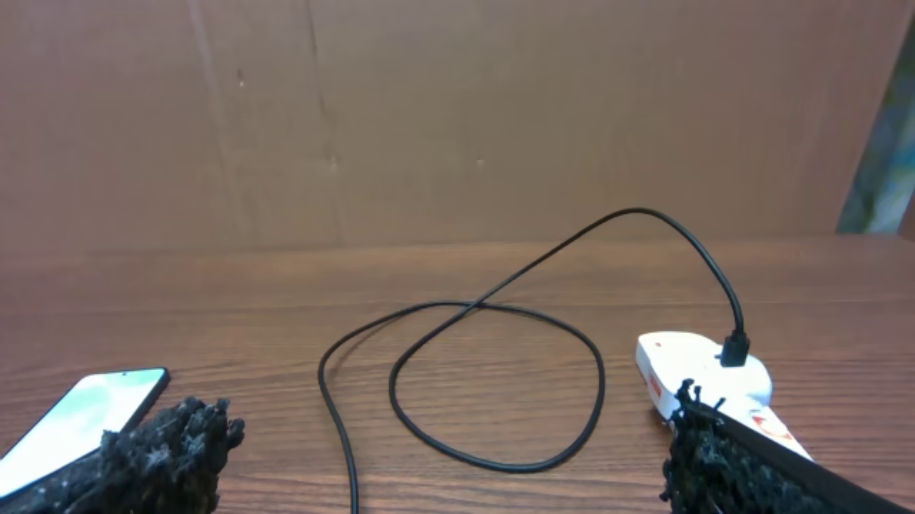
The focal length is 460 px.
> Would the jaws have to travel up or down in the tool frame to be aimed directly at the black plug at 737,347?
Down.
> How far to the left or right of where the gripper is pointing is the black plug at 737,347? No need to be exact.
18 cm to the right.
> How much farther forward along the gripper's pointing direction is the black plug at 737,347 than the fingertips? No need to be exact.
Roughly 17 cm.
